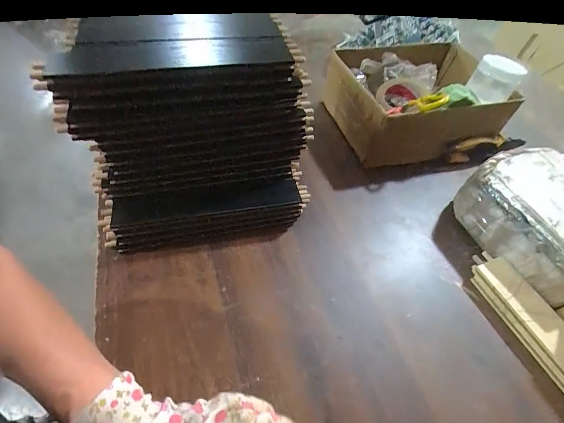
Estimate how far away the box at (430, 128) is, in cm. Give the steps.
Edge pixels: (327, 110), (523, 96)
True size ≈ 41.8 cm
Size in pixels = √((523 - 327)² + (110 - 96)²) = 196 px
Focal length ≈ 310 px
Distance from the camera = focal length · true size / size in pixels = 310 · 41.8 / 196 = 66.1 cm
